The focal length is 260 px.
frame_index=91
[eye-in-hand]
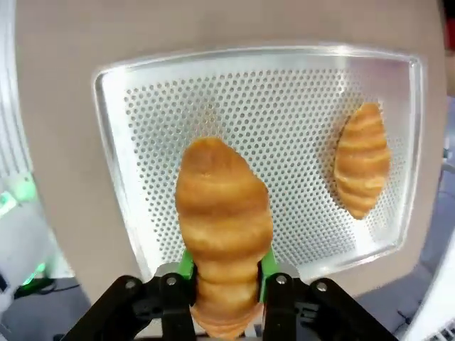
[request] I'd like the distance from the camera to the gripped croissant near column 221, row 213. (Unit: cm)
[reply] 10.6 cm
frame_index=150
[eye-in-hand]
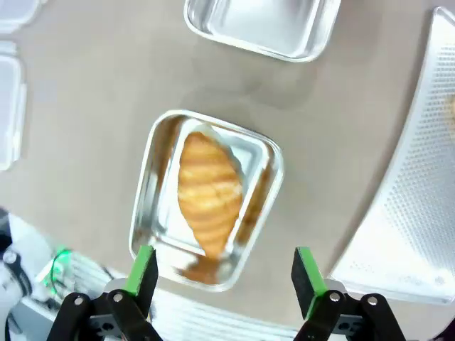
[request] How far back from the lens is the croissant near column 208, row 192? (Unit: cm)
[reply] 25.5 cm
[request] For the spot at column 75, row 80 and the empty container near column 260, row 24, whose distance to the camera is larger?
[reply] the spot at column 75, row 80
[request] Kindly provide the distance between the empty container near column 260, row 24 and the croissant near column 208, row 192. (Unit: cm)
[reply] 18.1 cm
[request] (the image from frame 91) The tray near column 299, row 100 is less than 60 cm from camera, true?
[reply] yes
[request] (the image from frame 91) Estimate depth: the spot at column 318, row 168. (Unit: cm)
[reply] 29.8 cm
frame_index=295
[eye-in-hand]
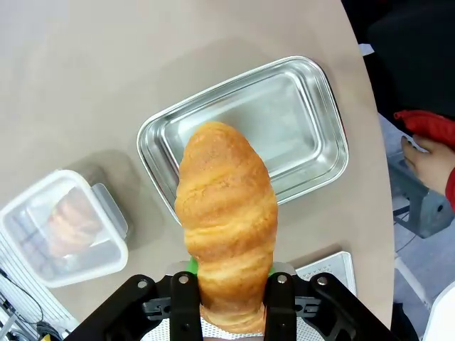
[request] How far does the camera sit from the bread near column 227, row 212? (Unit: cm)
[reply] 10.1 cm
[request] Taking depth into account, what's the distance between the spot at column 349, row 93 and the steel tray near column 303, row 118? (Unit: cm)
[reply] 6.5 cm
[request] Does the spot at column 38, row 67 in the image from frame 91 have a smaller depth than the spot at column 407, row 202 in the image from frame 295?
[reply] yes
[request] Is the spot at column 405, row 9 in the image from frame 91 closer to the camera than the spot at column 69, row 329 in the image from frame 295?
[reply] yes
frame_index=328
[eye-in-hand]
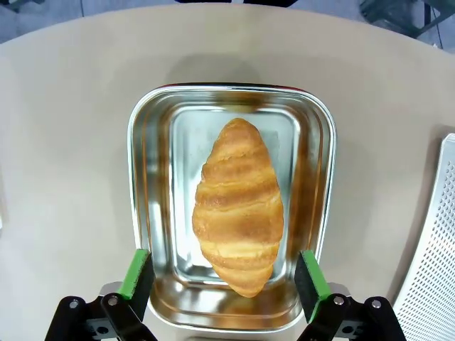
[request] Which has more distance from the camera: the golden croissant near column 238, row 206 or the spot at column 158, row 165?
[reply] the spot at column 158, row 165
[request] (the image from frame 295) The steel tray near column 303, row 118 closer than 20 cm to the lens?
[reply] no
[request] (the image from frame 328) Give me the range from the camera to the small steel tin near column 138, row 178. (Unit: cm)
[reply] 16.7 cm
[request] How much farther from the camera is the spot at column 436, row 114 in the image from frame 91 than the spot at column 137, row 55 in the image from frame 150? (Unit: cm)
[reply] 4.1 cm
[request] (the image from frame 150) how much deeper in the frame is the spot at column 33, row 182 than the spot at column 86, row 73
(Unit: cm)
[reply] 6.3 cm
